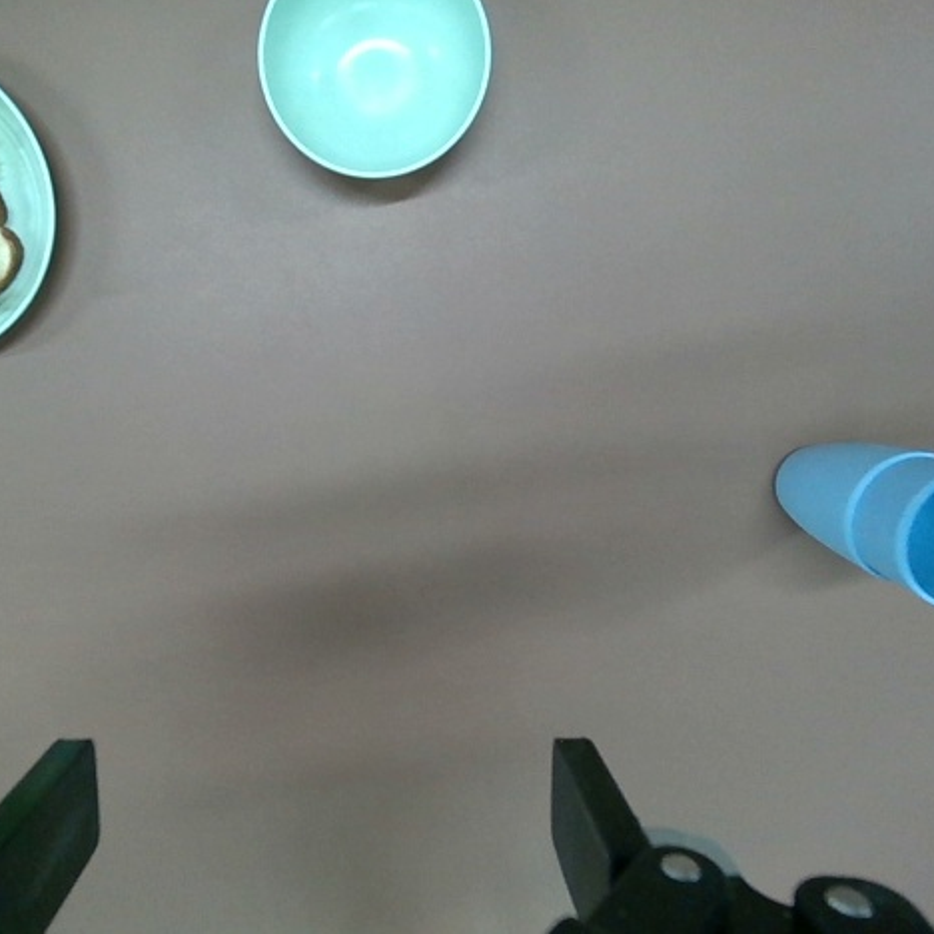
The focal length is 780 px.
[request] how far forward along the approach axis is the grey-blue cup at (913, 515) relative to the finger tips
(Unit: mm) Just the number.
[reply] 236
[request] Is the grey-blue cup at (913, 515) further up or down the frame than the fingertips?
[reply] up
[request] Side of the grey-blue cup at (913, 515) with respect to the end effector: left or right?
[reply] right
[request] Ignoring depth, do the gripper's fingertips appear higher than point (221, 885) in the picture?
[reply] yes
